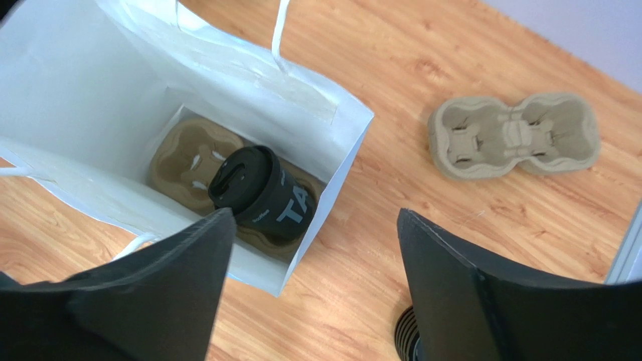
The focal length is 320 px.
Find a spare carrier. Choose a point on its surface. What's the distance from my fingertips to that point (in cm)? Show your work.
Where the fingertips would meet: pixel (315, 216), depth ≈ 14.9 cm
Spare carrier: pixel (514, 135), depth ≈ 40.4 cm
Forward = object depth − fingertip depth = 40.4 − 14.9 = 25.5 cm
Right of the fingertips ≈ 24.9 cm
Down from the fingertips ≈ -7.2 cm
Straight-line distance = √(forward² + right² + down²) = √(25.5² + 24.9² + (-7.2)²) = 36.4 cm
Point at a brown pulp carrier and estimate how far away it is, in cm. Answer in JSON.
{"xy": [181, 154], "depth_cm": 41.2}
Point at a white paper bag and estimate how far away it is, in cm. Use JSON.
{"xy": [331, 113], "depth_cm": 21.7}
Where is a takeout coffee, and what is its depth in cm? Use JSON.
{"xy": [260, 194], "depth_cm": 31.5}
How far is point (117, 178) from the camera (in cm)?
31.6
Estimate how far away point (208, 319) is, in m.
0.12
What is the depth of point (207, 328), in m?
0.12
